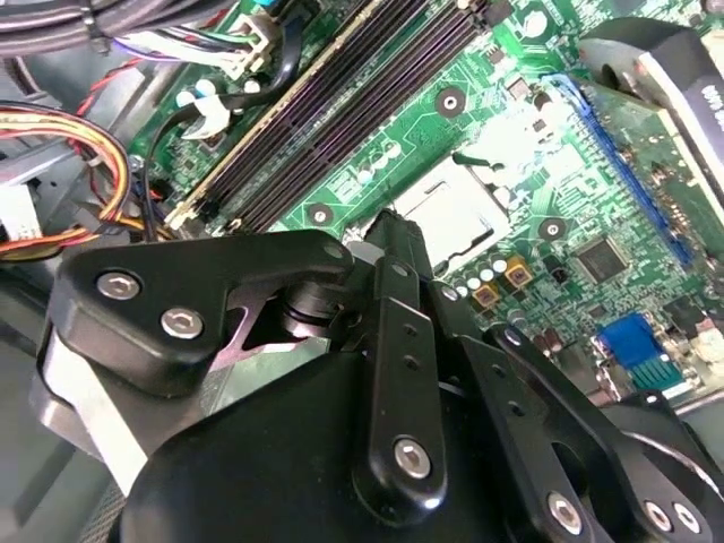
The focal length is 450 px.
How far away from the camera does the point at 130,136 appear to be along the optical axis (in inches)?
7.95

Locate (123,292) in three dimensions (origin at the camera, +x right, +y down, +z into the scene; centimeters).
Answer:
(-3.9, 0.4, 7.3)

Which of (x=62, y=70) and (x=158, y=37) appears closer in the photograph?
(x=158, y=37)

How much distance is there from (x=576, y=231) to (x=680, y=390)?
9.1cm

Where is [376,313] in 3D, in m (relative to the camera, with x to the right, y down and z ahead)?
(0.003, 0.010, 0.097)

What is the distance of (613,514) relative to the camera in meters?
0.081

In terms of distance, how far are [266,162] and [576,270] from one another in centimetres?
15.4

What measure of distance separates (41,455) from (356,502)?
8.63 inches

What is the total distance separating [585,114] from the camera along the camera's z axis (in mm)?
163

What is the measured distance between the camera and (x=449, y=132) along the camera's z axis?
185 millimetres

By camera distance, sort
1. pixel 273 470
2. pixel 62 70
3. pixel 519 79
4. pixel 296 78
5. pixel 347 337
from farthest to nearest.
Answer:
pixel 62 70 > pixel 519 79 > pixel 296 78 > pixel 347 337 > pixel 273 470

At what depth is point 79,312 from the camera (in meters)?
0.067

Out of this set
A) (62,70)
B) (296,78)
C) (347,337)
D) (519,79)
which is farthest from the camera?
(62,70)

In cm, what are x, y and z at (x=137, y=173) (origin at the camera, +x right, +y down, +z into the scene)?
(-10.1, -4.3, 20.0)

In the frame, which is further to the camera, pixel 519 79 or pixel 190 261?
pixel 519 79

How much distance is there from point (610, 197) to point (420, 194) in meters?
0.083

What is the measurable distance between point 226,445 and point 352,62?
14.9 cm

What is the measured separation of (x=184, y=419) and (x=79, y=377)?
0.019 meters

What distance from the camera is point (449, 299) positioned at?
12.5cm

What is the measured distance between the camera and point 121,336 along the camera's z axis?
0.221ft

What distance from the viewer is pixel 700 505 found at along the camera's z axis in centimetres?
15.3

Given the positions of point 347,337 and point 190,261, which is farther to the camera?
point 347,337

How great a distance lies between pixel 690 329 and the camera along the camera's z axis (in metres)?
0.205
